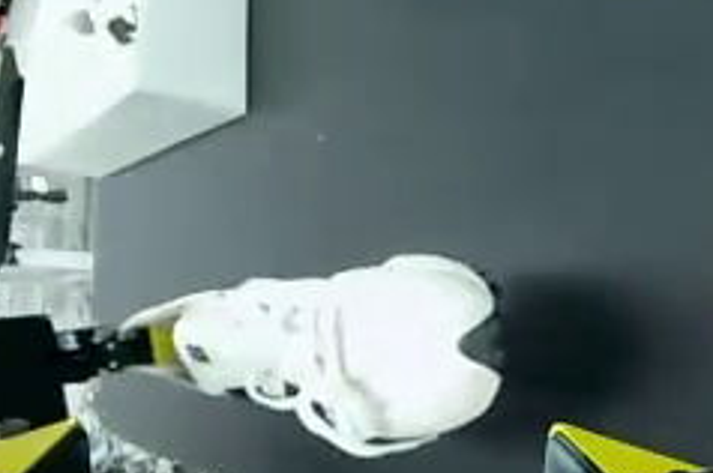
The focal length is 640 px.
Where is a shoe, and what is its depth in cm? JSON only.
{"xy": [381, 357], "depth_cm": 31.6}
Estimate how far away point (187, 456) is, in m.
0.707
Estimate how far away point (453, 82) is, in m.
0.492
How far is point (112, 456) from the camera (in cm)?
220.1
